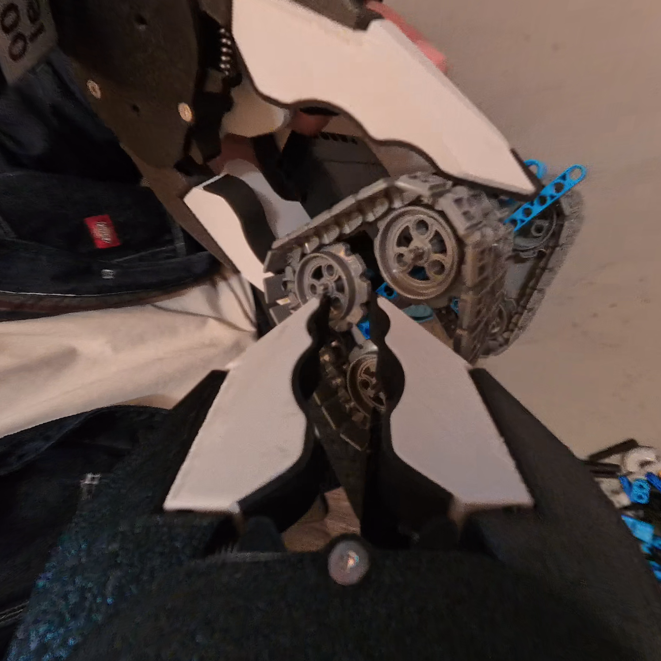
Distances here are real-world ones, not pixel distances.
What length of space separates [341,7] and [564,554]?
0.128 meters

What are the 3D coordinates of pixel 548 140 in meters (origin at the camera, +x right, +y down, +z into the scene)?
(0.121, -0.104, 0.189)

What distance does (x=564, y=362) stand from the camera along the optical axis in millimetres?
221

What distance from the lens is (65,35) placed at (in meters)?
0.133

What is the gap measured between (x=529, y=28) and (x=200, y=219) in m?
0.194

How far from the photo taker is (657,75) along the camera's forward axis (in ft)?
0.505

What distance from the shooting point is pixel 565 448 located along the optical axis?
2.73 inches

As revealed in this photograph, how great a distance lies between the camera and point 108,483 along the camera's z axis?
71mm

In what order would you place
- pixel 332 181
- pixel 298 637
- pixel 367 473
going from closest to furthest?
pixel 298 637, pixel 367 473, pixel 332 181

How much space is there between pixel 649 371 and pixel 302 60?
233 millimetres

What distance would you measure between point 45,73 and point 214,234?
1.033 ft

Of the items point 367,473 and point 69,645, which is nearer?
point 69,645

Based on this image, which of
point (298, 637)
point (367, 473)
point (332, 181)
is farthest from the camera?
point (332, 181)

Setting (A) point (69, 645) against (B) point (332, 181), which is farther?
(B) point (332, 181)

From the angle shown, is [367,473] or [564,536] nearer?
[564,536]

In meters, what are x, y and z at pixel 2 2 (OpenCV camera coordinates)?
(-0.089, -0.090, 0.105)

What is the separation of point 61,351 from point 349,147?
0.335 m

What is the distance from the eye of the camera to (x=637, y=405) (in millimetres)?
201

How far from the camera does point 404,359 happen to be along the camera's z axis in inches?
3.78

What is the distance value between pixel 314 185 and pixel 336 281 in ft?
0.217

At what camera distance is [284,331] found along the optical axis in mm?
111

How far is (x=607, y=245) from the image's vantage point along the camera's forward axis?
18.6 centimetres

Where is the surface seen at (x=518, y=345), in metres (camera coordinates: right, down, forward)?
(0.131, 0.010, 0.237)
